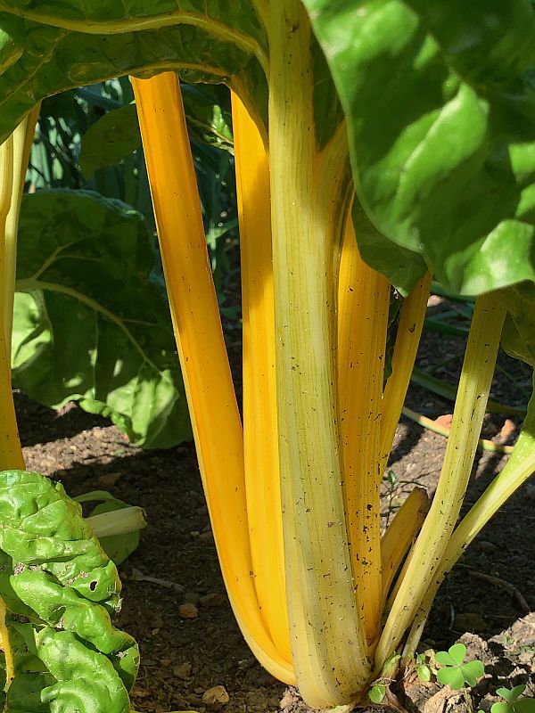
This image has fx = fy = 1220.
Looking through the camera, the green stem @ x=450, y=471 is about 21.9 inches away.
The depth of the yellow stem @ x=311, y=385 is 19.3 inches.
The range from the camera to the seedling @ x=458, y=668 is 22.6 inches.
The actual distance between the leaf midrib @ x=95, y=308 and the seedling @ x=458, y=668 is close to 15.2 inches.
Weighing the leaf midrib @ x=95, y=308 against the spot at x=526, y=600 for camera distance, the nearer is the spot at x=526, y=600.
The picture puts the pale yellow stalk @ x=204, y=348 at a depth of 23.2 inches.
